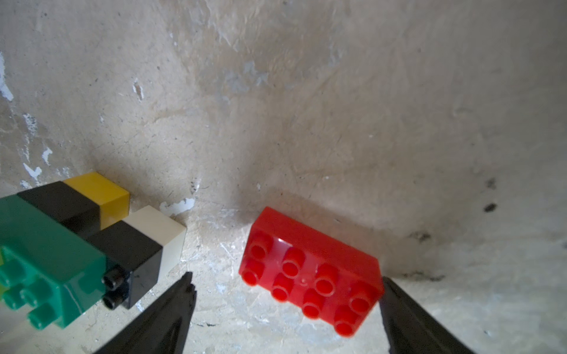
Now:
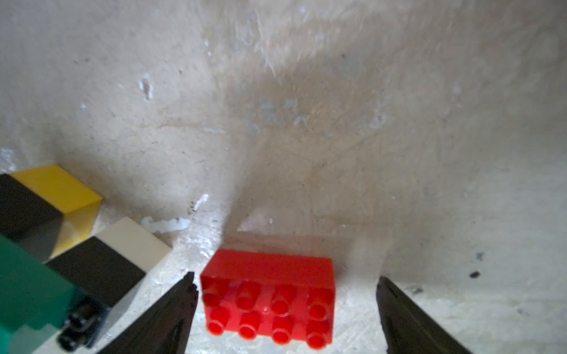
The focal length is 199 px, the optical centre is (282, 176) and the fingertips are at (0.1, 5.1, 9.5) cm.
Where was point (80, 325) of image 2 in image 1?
[112, 286]
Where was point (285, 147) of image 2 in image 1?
[254, 110]
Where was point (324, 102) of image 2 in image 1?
[278, 55]
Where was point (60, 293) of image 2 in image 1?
[95, 260]
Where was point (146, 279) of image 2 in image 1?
[166, 254]
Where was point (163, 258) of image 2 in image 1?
[179, 236]
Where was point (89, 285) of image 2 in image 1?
[117, 255]
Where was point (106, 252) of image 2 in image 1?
[130, 231]
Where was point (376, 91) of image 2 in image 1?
[325, 27]
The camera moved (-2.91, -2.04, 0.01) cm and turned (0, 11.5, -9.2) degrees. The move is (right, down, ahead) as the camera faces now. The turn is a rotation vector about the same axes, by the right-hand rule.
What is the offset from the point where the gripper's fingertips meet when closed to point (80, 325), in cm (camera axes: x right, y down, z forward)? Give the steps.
Match in image 1: (112, 286)
Lens distortion: small
With the camera's turn undone = (112, 286) rotated by (0, -11.5, 9.2) degrees = (6, 274)
Shift in x = 6 − 80 = -74 px
Pixels from centre = 6 − 282 = -276 px
Depth = (focal length × move right − pixels from centre × move ahead) ÷ shift = (199 × (-2.91) − (-276) × 0.01) ÷ (-74) = (-579.09 − (-2.76)) ÷ (-74) = -576.33 ÷ (-74) = 7.8 cm
Right of the camera ≈ -7.9 cm
Down from the camera ≈ 5.4 cm
Offset = (right, down, depth) − fingertips = (-7.9, 5.4, 7.8) − (0.1, 5.1, 9.5) = (-8.0, 0.3, -1.7) cm
If I closed now, would that point be between the fingertips? no
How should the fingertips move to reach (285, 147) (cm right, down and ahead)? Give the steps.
Match in image 1: (254, 110)
Lens distortion: small
With the camera's turn undone = (254, 110) rotated by (0, -11.5, 9.2) degrees = (223, 100)
Shift in x = 223 − 285 = -62 px
Pixels from centre = 223 − 282 = -59 px
Depth = (focal length × move right − pixels from centre × move ahead) ÷ shift = (199 × (-2.91) − (-59) × 0.01) ÷ (-62) = (-579.09 − (-0.59)) ÷ (-62) = -578.5 ÷ (-62) = 9.3 cm
Right of the camera = (x − centre x) × depth ÷ focal length = (285 − 282) × 9.3 ÷ 199 = 0.1 cm
Down from the camera = (y − centre y) × depth ÷ focal length = (147 − 176) × 9.3 ÷ 199 = -1.4 cm
Offset = (right, down, depth) − fingertips = (0.1, -1.4, 9.3) − (0.1, 5.1, 9.5) = (0.0, -6.5, -0.2) cm
If I closed now, would that point be between the fingertips? no
